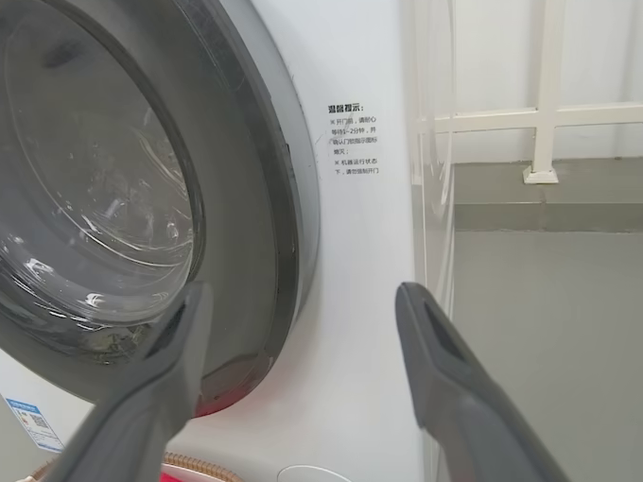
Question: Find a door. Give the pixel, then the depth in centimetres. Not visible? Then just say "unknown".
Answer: column 251, row 193, 26.7 cm

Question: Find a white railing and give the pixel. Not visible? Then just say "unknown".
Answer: column 630, row 108

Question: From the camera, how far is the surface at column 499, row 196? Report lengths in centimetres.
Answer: 97.6 cm

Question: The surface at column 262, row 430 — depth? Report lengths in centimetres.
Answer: 44.5 cm

